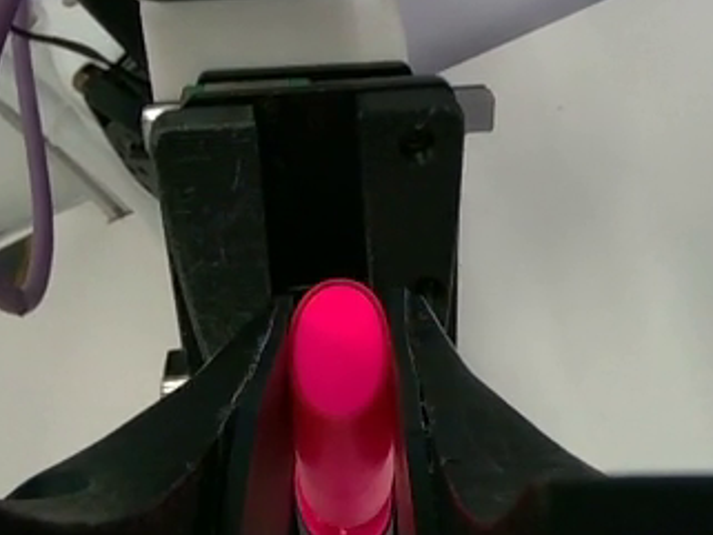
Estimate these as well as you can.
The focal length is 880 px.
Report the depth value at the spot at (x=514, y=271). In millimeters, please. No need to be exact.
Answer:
559 mm
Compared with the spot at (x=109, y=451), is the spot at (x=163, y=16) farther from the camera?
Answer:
yes
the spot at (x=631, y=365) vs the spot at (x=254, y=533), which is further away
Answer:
the spot at (x=631, y=365)
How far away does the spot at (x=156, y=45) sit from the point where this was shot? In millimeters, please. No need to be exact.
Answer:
196 mm
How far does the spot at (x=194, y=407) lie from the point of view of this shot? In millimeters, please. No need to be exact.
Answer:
96 mm
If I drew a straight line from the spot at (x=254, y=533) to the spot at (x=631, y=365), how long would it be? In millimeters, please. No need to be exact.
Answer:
423 mm
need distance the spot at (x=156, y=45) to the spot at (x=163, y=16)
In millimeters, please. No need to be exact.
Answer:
7 mm
